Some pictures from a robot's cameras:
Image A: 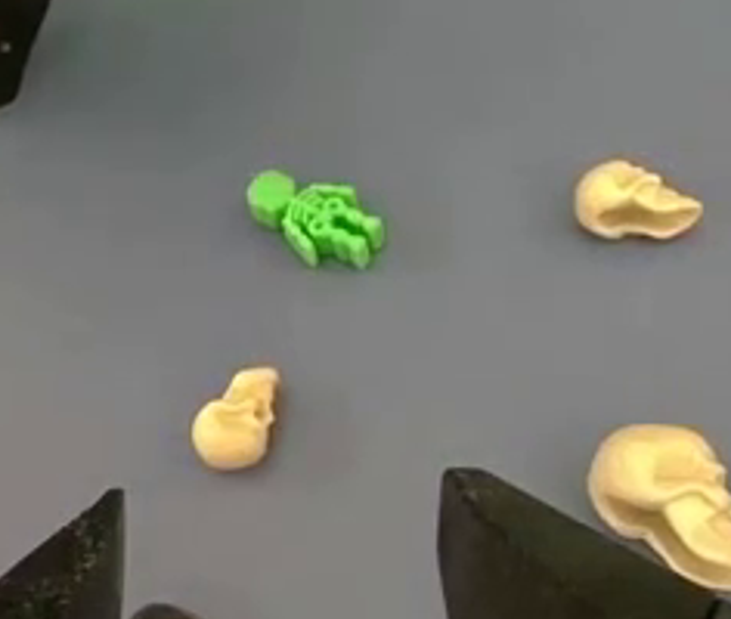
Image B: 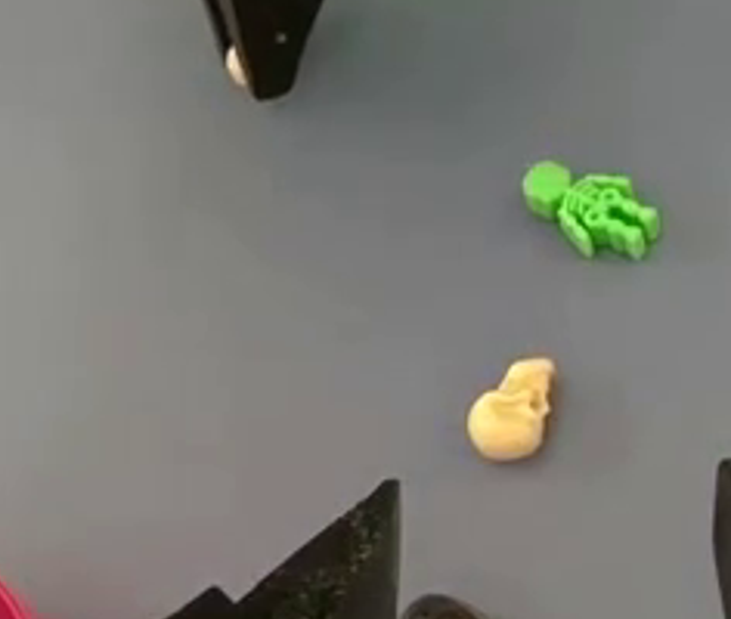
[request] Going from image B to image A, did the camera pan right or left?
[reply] Right.
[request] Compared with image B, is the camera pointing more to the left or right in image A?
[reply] Right.
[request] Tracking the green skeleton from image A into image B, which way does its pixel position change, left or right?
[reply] Right.
